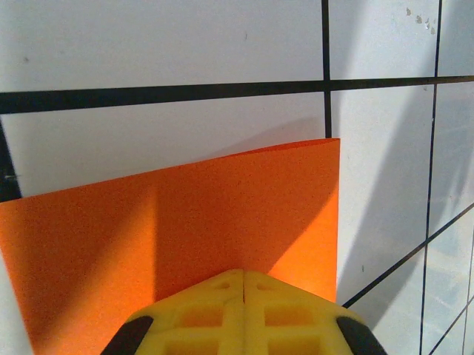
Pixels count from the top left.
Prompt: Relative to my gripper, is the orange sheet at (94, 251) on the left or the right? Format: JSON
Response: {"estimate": "left"}

